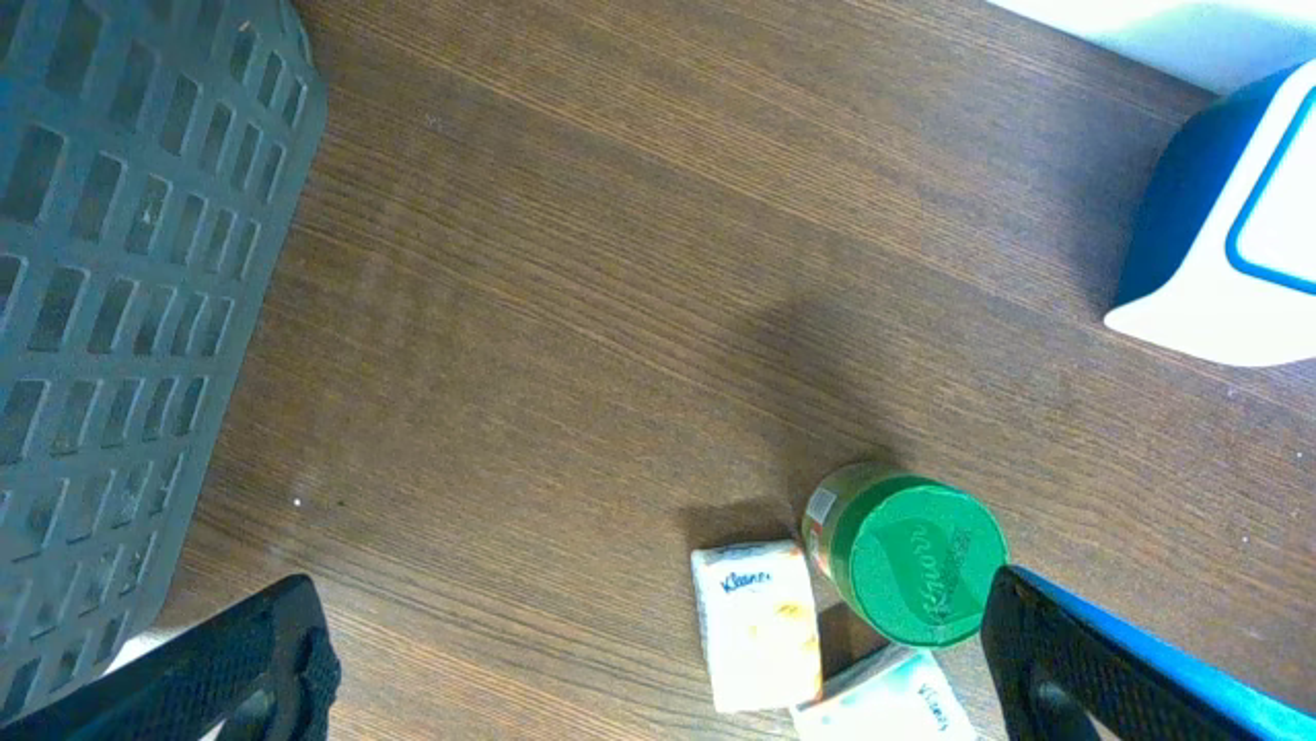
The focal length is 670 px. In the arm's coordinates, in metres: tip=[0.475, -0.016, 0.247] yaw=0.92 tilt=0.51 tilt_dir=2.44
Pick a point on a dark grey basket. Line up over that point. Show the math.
Dark grey basket: pixel (161, 91)
Spot straight below the gripper: (643, 464)
Error right in the image ≈ -0.161 m
Error up in the image ≈ 0.130 m
Image right, in the arm's axes = (cos(yaw), sin(yaw)) = (cos(0.92), sin(0.92)) = (0.606, 0.796)
Image up, in the arm's axes = (-sin(yaw), cos(yaw)) = (-0.796, 0.606)
Move = error right × image right + error up × image up = -0.161 × (0.606, 0.796) + 0.130 × (-0.796, 0.606) = (-0.201, -0.049) m
Target = tip + move = (0.475, -0.016) + (-0.201, -0.049) = (0.274, -0.065) m
Distance to move = √((-0.201)² + (-0.049)²) = 0.207 m
Already lined up (within 0.02 m)? 0.207 ≥ 0.02, so no
